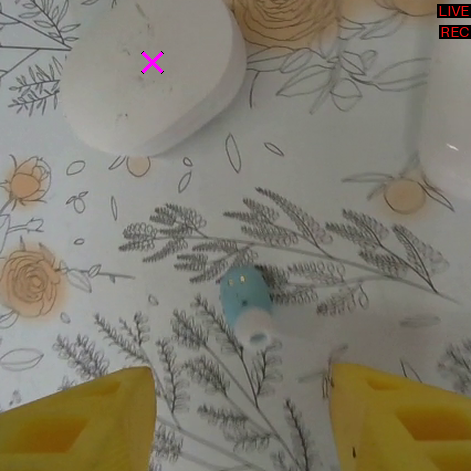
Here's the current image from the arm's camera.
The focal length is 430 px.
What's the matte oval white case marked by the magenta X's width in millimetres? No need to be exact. ~58 mm
